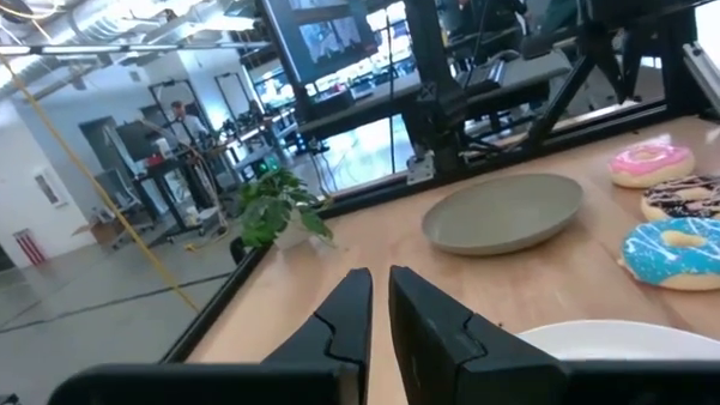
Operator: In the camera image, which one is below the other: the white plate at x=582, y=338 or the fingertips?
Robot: the white plate at x=582, y=338
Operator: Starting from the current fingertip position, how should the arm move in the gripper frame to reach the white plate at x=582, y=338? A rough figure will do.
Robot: 166 mm to the right; 128 mm down; 135 mm forward
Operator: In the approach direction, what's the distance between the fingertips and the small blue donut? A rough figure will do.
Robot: about 167 mm
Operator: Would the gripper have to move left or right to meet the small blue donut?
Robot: right
